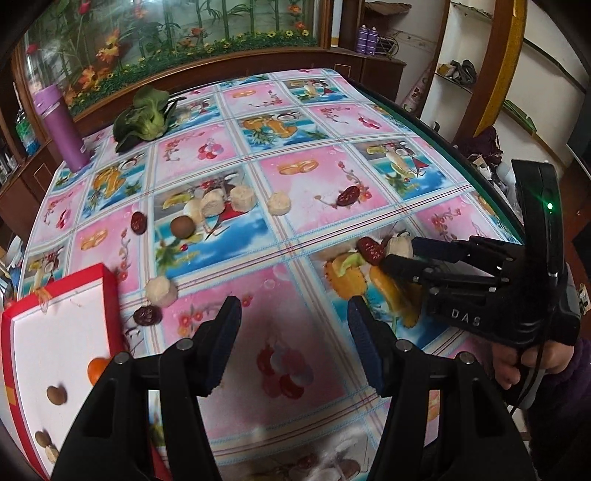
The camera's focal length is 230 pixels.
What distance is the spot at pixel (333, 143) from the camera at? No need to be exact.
Approximately 310 millimeters.
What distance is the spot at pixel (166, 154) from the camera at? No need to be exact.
Approximately 299 millimeters.
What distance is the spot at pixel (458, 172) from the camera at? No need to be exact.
Approximately 300 millimeters.
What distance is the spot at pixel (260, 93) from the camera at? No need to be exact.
Approximately 417 millimeters.
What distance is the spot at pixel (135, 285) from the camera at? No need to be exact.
Approximately 183 millimeters.
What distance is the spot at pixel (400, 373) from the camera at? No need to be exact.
Approximately 63 millimeters.
